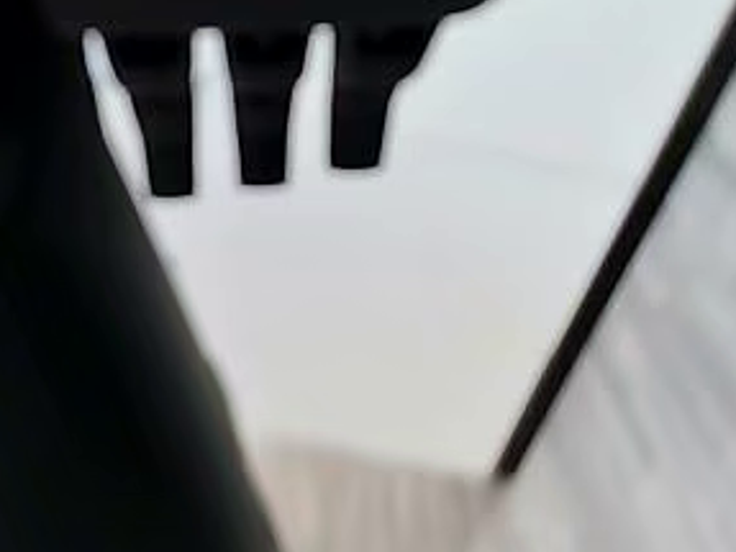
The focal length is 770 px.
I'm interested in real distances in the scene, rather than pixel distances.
Work out how far the point at <503, 319> is from the point at <724, 60>. 0.522 meters.
Estimate depth: the point at <724, 60>. 1.126 meters.
Find the depth of the point at <509, 306>. 1.376 meters.
What's the straight distance from the point at <65, 242> over to the point at <732, 478>? 1.074 meters.
Which one is deeper in the image, the point at <732, 478> or the point at <503, 319>? The point at <503, 319>.
What's the z-distance of the point at <398, 399> from the camera? 1.502 meters.
Please report the distance between the lens and the point at <1, 237>. 0.060 meters.
